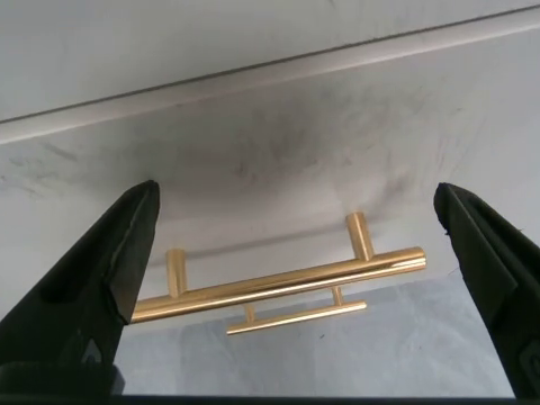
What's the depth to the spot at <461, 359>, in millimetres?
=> 540 millimetres
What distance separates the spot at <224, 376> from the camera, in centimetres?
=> 59.1 centimetres
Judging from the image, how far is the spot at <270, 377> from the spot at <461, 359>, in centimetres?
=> 29.0 centimetres
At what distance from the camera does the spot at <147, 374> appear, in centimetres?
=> 57.6 centimetres
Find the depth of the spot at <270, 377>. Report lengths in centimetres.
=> 58.3 centimetres
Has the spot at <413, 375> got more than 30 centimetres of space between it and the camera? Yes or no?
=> yes
